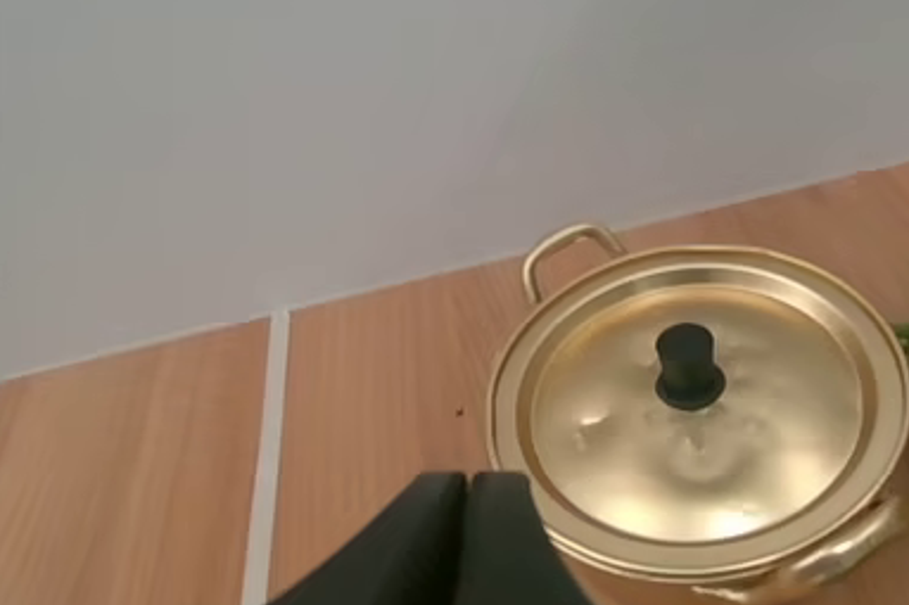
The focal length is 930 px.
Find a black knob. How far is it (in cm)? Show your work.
Position in the image: (691, 380)
Edge pixels: (690, 323), (690, 409)
Apparent size = 409 - 323 = 86 px
Real size ≈ 3.3 cm
Distance = focal length · real size / apparent size = 930 · 3.3 / 86 = 35.7 cm
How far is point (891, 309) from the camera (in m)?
0.488
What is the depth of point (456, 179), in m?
0.535
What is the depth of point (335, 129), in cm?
50.0
